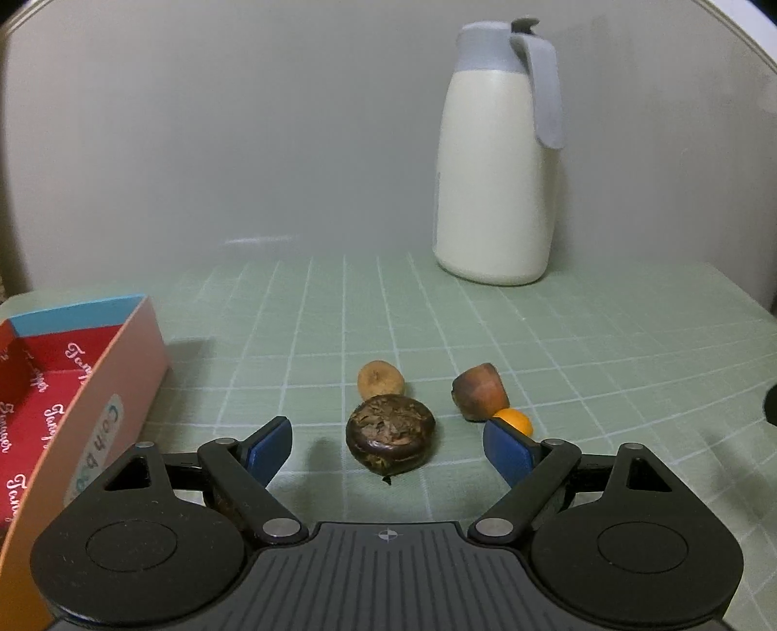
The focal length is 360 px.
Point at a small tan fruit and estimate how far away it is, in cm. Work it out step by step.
Position in the image: (380, 380)
Edges: (357, 383), (402, 375)
Apparent size = √((402 − 357)² + (383 − 375)²) = 46 px
Real size ≈ 2.4 cm
Distance = focal length × real size ÷ apparent size = 360 × 2.4 ÷ 46 = 18.8 cm
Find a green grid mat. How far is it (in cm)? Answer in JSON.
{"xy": [583, 350], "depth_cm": 25.2}
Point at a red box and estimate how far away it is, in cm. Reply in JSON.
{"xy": [122, 389], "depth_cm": 15.9}
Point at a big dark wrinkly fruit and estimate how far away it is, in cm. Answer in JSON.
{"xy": [390, 433], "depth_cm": 15.7}
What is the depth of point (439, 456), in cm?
17.4
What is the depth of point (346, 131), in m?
0.380
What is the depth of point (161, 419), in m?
0.189
